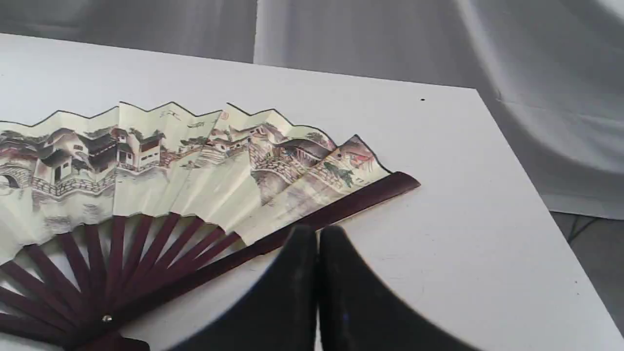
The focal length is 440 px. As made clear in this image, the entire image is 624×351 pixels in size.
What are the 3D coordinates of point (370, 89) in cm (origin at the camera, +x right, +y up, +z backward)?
(7.8, 8.9, -64.7)

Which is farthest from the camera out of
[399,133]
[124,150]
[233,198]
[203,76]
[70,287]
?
[203,76]

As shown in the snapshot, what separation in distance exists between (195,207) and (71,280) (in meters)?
0.101

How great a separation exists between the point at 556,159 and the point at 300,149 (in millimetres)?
849

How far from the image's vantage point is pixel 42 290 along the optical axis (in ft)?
0.983

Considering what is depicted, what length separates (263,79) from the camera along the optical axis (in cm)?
63.6

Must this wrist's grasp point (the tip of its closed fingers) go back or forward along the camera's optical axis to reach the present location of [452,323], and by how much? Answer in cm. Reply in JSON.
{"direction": "forward", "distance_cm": 20.0}

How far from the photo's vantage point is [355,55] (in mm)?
972

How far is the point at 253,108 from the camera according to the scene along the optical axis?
1.829 ft

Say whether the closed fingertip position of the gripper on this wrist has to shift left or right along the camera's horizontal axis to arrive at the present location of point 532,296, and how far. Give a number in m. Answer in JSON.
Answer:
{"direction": "right", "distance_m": 0.169}

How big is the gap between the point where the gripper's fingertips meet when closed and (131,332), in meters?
0.221

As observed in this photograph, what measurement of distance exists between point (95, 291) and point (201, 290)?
0.070 m

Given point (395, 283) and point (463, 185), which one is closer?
point (395, 283)

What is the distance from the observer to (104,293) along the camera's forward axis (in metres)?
0.301

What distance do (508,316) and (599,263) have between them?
965 mm

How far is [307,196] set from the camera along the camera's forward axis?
40.5cm

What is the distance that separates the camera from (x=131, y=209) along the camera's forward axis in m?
0.367

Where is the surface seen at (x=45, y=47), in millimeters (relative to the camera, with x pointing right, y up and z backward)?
(-393, 150, -646)

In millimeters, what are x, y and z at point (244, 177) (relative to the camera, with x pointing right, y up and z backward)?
(-68, -25, -413)

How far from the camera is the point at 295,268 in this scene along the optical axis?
9.0 centimetres

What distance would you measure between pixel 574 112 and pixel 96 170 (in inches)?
40.16

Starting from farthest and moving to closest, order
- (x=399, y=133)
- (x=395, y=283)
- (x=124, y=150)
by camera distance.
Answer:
(x=399, y=133) > (x=124, y=150) > (x=395, y=283)

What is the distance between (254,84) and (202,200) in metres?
0.273

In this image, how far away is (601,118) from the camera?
1.039 metres

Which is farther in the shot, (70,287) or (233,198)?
(233,198)

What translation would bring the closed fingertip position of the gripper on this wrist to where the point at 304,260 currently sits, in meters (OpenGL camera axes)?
(-0.003, 0.006, 0.027)

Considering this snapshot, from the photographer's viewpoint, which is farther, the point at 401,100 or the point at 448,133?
the point at 401,100
